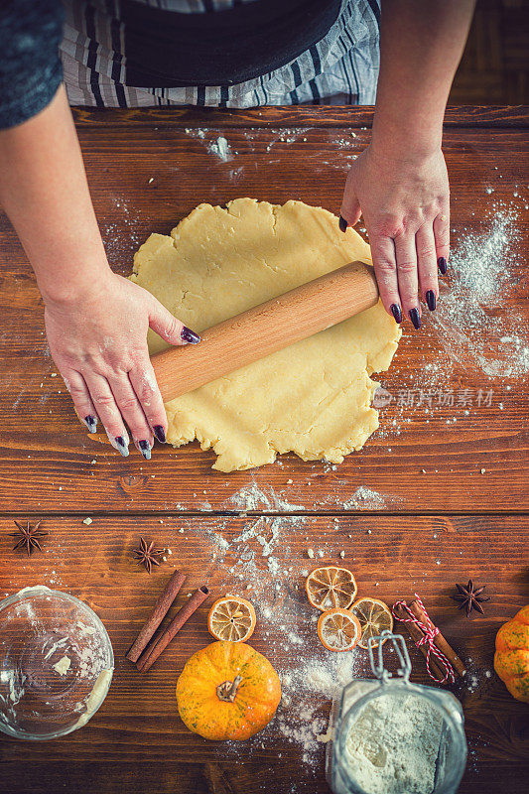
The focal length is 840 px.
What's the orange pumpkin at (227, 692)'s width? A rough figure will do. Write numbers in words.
nine centimetres
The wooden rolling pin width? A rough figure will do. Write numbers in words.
five centimetres
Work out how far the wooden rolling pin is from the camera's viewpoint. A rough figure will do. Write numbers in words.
eighty centimetres
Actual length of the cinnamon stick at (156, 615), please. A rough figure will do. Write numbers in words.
ten centimetres
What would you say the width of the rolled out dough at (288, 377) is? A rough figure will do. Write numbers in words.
twenty-seven centimetres
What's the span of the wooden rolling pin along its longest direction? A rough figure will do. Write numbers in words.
twenty-three centimetres
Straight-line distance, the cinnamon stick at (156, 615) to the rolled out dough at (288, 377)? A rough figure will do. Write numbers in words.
twenty-six centimetres
